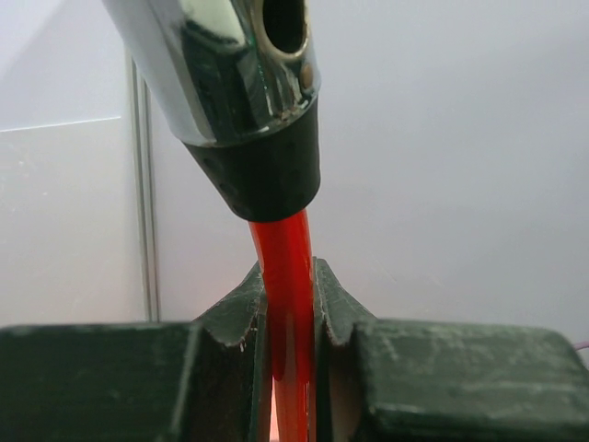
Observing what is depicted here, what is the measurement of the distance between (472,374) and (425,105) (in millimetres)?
682

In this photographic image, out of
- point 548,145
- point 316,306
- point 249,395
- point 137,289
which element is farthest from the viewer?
point 137,289

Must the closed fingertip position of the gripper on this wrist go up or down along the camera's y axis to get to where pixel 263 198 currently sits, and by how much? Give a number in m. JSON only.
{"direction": "up", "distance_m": 0.022}

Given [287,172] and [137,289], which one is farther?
[137,289]

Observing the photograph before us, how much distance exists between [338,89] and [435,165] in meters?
0.229

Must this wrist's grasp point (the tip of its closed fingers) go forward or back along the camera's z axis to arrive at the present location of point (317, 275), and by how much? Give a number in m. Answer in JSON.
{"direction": "back", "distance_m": 0.033}

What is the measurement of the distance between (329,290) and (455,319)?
75.8cm

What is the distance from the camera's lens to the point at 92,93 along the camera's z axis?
26.04 inches

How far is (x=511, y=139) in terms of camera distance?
2.045ft

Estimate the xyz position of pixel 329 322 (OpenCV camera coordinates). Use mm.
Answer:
(8, 22, 80)

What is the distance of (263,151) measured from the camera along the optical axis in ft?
0.200

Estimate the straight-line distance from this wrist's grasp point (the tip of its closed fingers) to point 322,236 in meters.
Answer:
0.627

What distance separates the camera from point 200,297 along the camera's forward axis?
928 millimetres

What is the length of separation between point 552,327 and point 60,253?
96.3 cm

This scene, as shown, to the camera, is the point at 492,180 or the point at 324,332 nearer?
the point at 324,332

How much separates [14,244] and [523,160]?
865mm

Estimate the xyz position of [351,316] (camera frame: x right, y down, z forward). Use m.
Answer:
(0.013, 0.022, 0.085)

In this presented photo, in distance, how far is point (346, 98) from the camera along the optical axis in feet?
2.189

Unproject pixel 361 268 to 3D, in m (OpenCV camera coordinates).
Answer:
(0.143, 0.098, 0.776)

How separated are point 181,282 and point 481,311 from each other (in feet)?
2.307

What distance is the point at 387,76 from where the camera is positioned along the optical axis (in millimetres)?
638

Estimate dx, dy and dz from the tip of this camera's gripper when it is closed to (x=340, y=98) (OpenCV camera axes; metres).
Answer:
(0.088, -0.249, 0.520)

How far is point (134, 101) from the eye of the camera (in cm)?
75.9

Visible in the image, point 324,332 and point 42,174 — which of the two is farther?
point 42,174

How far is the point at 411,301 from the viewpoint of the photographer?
30.41 inches

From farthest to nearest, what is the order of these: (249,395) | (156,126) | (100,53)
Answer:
(156,126), (100,53), (249,395)

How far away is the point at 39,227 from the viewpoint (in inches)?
23.89
